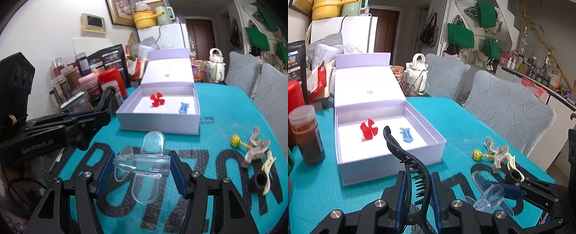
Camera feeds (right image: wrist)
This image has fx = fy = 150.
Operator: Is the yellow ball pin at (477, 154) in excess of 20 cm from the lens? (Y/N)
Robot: Y
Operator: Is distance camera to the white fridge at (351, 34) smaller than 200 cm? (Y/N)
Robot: Y
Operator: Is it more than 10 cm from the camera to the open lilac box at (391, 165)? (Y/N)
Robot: Y
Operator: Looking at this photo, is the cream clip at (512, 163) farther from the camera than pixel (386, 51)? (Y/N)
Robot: N
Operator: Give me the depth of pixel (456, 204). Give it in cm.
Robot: 7.2 cm, roughly.
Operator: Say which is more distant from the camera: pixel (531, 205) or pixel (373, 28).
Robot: My answer is pixel (373, 28).
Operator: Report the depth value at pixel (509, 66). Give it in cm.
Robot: I'd estimate 155.2 cm.
